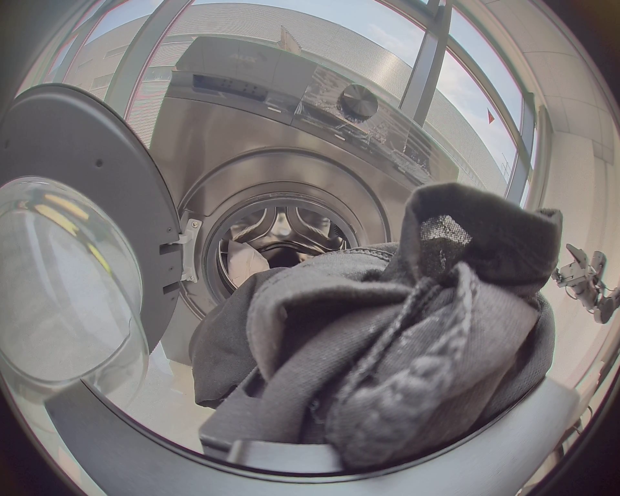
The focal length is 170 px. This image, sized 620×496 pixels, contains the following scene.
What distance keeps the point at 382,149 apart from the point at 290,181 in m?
0.16

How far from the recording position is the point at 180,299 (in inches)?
11.04

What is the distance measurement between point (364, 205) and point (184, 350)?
56.3 cm

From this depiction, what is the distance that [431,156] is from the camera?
27.0 centimetres

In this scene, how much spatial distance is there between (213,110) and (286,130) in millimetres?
113

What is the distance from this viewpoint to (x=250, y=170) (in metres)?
0.23

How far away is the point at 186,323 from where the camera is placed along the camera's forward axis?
1.001 feet

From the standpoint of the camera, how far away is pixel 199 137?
0.19m

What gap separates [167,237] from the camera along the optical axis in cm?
19.4

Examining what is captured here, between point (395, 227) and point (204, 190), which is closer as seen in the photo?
point (204, 190)

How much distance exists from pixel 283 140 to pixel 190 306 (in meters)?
0.35

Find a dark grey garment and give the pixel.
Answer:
(387, 336)

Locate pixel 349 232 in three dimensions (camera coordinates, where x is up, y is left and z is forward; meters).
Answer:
(0.025, -0.072, 0.305)

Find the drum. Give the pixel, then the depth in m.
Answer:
[284,235], 0.578 m

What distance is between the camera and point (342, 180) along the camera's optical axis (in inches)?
10.19

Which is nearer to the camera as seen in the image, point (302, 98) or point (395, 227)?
point (302, 98)

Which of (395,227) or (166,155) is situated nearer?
(166,155)

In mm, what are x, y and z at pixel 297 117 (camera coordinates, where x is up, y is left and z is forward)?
(183, 18, 202)

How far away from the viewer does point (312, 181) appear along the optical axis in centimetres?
25.3
